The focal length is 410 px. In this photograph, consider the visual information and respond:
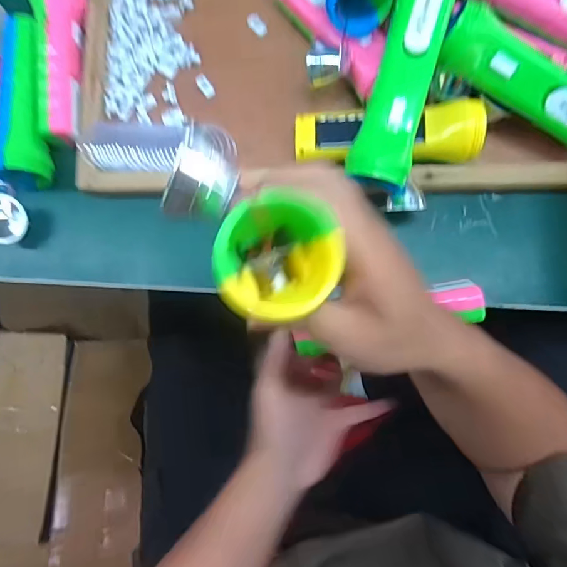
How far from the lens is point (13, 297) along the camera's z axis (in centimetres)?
78.5

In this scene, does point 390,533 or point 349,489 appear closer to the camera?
point 390,533

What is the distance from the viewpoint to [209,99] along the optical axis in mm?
399

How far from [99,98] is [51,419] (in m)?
0.66

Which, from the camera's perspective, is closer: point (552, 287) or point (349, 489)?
point (552, 287)

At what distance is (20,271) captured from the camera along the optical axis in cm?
39.3

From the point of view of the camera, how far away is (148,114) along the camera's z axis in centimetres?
39.7

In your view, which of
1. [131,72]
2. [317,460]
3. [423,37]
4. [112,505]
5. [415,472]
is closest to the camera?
[423,37]

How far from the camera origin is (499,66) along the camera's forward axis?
331 mm

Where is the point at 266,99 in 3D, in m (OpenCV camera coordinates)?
(-0.017, -0.178, 0.395)

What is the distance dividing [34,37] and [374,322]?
405mm

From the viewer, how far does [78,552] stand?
2.372 feet

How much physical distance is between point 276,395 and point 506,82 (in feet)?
1.04

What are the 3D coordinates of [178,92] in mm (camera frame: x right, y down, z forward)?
(-105, -189, 397)

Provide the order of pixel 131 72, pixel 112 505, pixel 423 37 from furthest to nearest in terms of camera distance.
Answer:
pixel 112 505 → pixel 131 72 → pixel 423 37

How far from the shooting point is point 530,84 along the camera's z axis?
336 millimetres

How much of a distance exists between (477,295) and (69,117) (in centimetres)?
39.2

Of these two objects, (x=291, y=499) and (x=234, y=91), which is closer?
(x=291, y=499)

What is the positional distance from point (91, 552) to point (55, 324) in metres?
0.42

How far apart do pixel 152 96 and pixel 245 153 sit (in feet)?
0.36

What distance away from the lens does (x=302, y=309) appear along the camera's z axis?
165mm

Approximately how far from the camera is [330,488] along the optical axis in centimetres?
49.0

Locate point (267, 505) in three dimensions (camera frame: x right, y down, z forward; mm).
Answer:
(-14, 178, 332)
